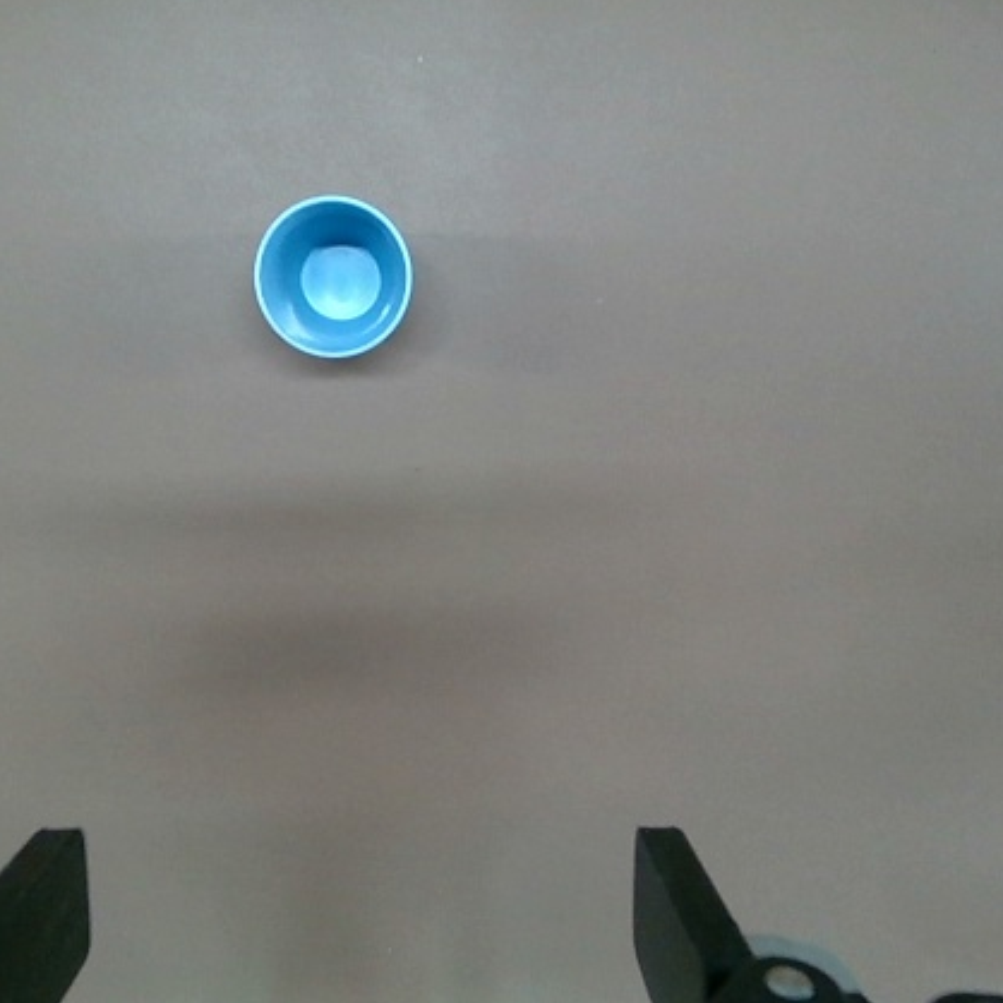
the light-blue cup real width = 8.5 cm
sensor-to-light-blue cup distance = 53.1 cm
